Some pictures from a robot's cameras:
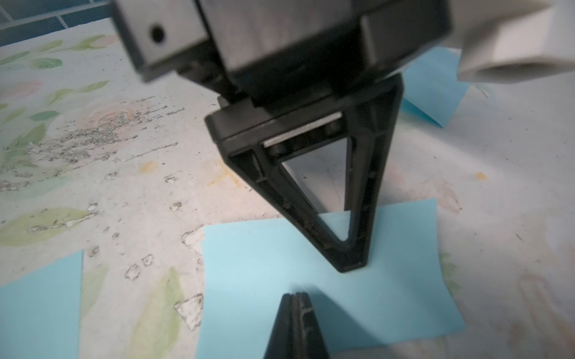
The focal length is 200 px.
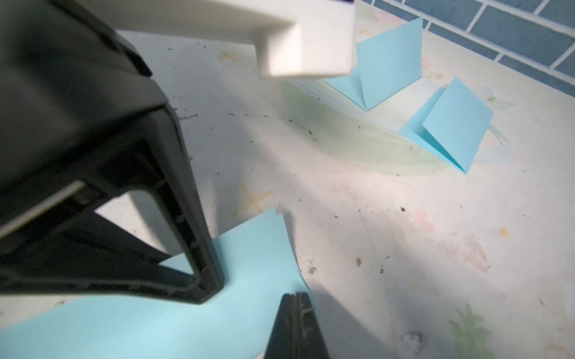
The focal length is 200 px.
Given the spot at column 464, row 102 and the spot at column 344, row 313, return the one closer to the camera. The spot at column 344, row 313
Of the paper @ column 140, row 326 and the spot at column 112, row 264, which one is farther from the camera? The paper @ column 140, row 326
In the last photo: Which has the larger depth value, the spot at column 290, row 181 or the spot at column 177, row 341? The spot at column 290, row 181
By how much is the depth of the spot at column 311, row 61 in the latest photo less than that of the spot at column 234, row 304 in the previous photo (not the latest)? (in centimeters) 3.3 centimeters
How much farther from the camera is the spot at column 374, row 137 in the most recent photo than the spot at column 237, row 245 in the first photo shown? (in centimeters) 6.9 centimeters
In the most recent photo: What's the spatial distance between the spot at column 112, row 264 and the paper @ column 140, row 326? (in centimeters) 4.2 centimeters
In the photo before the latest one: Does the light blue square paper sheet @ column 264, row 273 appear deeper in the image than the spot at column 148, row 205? No
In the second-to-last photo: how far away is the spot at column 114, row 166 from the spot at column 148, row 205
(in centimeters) 5.4 centimeters
